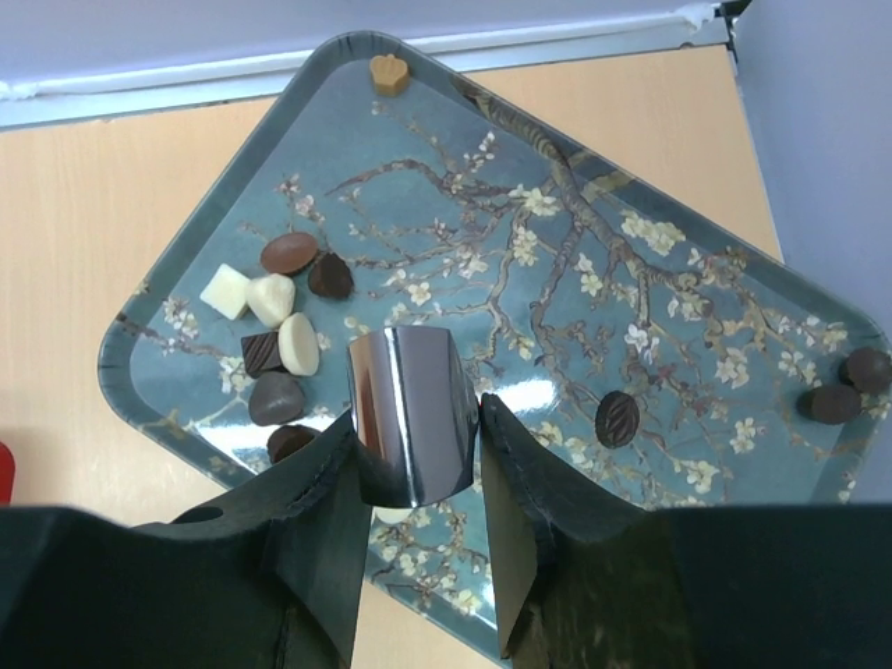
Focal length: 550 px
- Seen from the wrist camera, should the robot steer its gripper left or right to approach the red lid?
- Left.
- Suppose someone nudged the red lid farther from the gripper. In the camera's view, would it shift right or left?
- Left.
